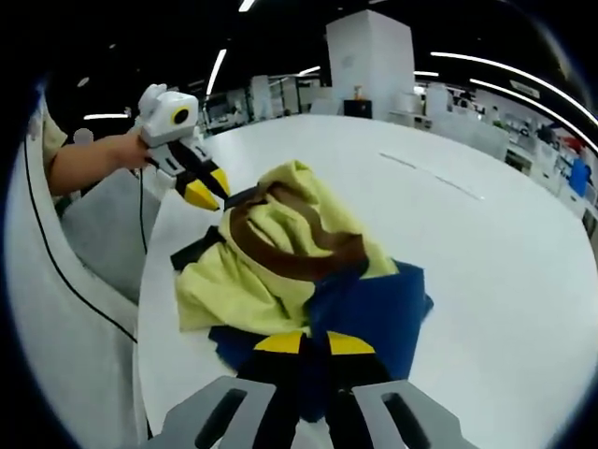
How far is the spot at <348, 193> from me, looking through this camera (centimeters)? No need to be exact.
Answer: Around 31 cm.
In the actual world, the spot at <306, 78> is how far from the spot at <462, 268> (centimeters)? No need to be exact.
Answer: It comes to 569 cm.
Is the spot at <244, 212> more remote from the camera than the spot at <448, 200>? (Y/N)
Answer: N
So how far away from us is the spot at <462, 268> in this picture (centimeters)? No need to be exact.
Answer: It's about 17 cm away.
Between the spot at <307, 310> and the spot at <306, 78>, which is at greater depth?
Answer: Probably the spot at <306, 78>.
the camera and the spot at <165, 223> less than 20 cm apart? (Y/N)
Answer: N
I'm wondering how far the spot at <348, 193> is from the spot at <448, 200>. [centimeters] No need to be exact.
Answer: approx 18 cm
